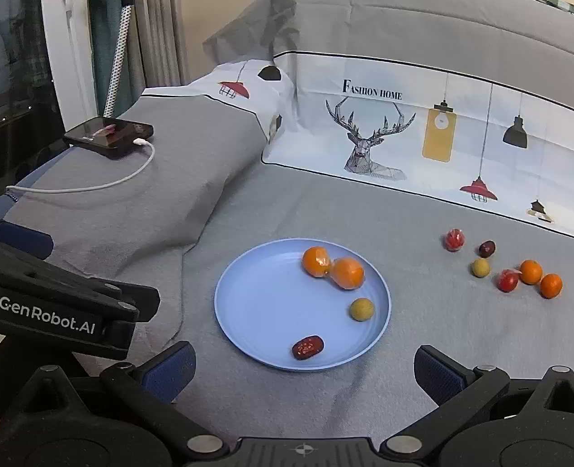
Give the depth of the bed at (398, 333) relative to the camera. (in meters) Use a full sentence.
The z-distance from the camera to the bed at (398, 333) is 0.357 meters.
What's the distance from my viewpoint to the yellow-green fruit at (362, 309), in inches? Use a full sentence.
The camera is separated from the yellow-green fruit at (362, 309) by 14.4 inches.
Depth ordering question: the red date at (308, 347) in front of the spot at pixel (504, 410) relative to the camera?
no
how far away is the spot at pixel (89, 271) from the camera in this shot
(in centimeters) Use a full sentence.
Measured from the camera, the spot at pixel (89, 271) is 31.6 centimeters away.
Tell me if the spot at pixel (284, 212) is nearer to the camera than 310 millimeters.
no
